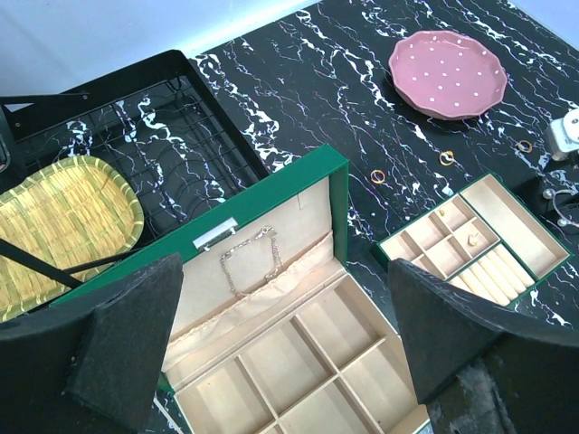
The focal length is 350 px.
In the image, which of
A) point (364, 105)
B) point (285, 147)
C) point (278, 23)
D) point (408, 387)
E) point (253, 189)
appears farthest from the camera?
point (278, 23)

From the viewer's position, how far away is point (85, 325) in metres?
0.08

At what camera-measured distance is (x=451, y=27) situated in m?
0.67

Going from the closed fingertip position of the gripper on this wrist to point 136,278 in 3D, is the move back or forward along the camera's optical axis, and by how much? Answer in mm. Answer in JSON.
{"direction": "back", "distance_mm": 40}

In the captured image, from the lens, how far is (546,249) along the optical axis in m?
0.48

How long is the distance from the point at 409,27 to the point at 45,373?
2.519 feet

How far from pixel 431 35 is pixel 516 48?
0.17 metres

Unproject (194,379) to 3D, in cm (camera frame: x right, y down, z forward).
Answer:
(-9.6, 15.9, 35.1)

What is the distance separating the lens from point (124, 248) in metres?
0.41

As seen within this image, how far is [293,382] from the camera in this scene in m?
0.40

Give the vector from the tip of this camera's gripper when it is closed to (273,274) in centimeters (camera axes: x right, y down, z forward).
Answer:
(-1.5, 3.5, 20.4)

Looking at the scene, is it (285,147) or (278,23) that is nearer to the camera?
(285,147)

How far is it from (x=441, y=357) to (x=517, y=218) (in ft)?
1.61

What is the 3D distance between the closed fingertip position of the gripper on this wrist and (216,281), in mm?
174

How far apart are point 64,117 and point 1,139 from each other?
334mm

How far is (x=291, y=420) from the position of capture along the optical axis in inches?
15.26

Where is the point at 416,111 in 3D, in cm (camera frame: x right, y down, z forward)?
(20.8, -18.0, 58.1)

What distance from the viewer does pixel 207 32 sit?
626 millimetres

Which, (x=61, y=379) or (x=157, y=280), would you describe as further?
(x=157, y=280)

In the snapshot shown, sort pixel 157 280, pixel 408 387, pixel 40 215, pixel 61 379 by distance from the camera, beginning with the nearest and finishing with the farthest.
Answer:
pixel 61 379 → pixel 157 280 → pixel 408 387 → pixel 40 215

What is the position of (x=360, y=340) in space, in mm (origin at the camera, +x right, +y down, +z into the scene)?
(84, 145, 425)

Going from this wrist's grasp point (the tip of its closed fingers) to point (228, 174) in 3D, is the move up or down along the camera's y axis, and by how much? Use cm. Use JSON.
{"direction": "up", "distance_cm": 8.6}

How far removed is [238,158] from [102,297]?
455mm

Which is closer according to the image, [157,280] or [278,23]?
[157,280]

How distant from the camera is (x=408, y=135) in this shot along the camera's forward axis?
560 millimetres

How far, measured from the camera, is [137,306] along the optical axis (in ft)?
0.34

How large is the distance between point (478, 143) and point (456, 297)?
0.54 metres
